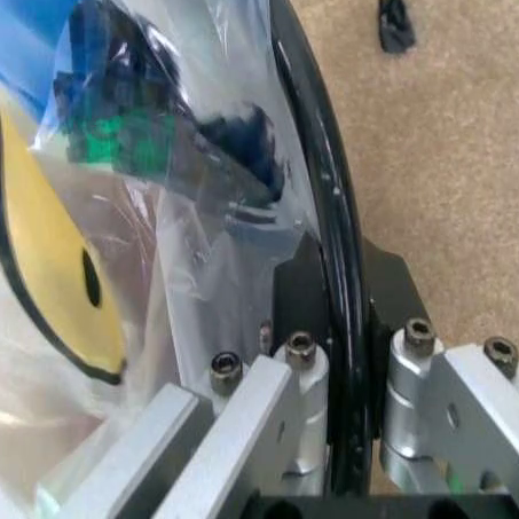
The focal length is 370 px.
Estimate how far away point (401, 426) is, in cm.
9.7
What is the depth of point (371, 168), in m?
0.389
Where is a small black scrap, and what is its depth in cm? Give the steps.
Pixel: (396, 29)
Opposite edges: (380, 28), (408, 18)
Apparent size = √((408 − 380)² + (28 − 18)²) = 30 px
True size ≈ 2.9 cm
Distance from the camera = focal length × true size ÷ apparent size = 370 × 2.9 ÷ 30 = 35.8 cm
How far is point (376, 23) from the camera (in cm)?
40.4
